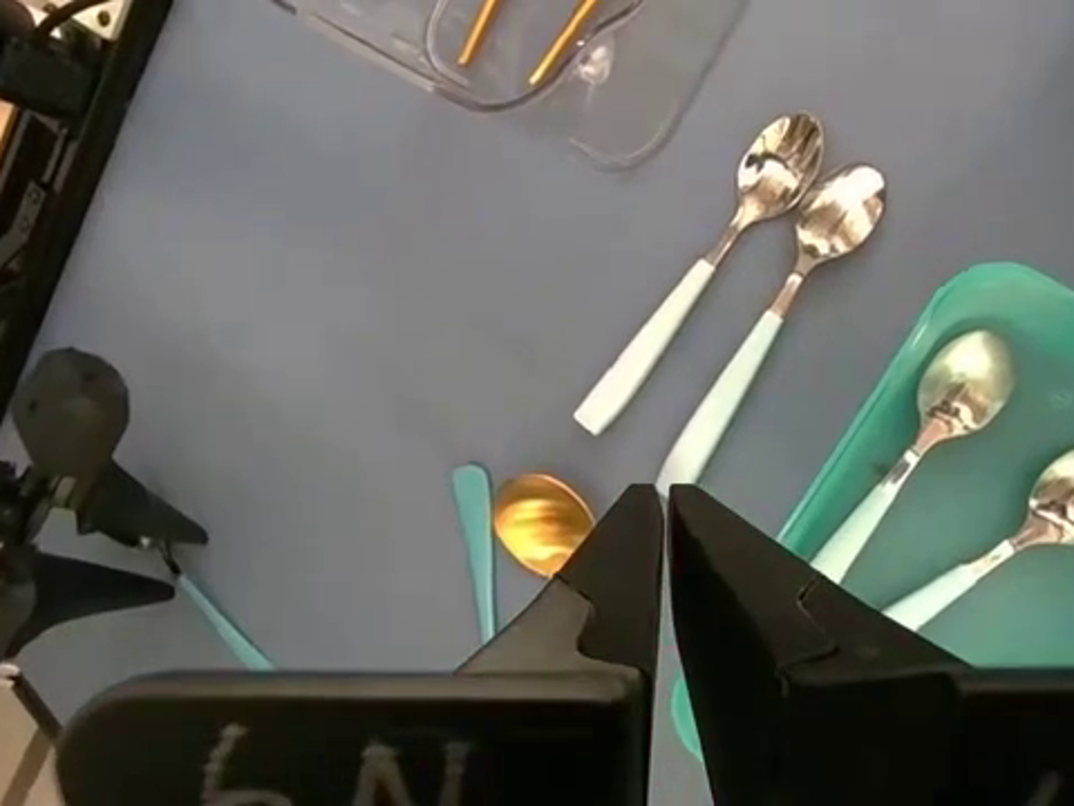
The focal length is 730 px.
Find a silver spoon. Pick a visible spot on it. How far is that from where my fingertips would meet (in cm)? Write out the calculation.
Where the fingertips would meet: pixel (677, 521), depth ≈ 10.9 cm
Silver spoon: pixel (777, 175), depth ≈ 29.0 cm
Ahead = object depth - fingertip depth = 29.0 - 10.9 = 18.1 cm
Right of the fingertips ≈ 5.8 cm
Down from the fingertips ≈ -10.6 cm
Total distance = sqrt(ahead^2 + right^2 + down^2) = sqrt(18.1^2 + 5.8^2 + (-10.6)^2) = 21.8 cm
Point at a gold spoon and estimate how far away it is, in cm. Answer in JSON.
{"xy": [544, 522], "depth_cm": 31.4}
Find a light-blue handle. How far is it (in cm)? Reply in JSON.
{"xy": [468, 478], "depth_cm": 35.1}
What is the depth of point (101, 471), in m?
0.366
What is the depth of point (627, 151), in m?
0.322
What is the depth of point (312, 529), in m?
0.389
